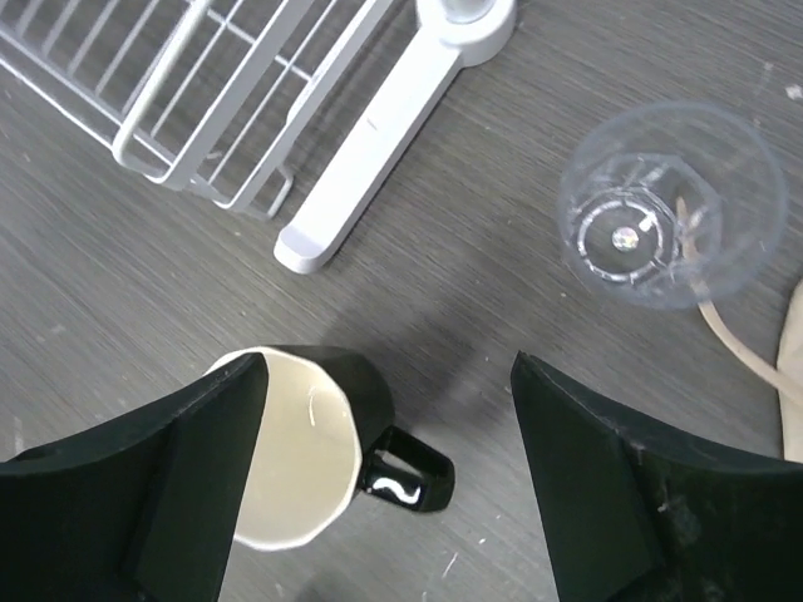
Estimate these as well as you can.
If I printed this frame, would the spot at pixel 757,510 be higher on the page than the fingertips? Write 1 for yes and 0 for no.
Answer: 0.
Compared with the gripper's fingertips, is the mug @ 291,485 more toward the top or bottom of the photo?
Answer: The mug @ 291,485 is nearer the bottom of the photo than the gripper's fingertips.
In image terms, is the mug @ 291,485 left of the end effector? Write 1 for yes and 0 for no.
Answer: 1
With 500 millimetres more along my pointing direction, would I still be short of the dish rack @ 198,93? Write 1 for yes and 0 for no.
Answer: 0
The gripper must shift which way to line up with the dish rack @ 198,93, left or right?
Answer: Going by the photo, left.
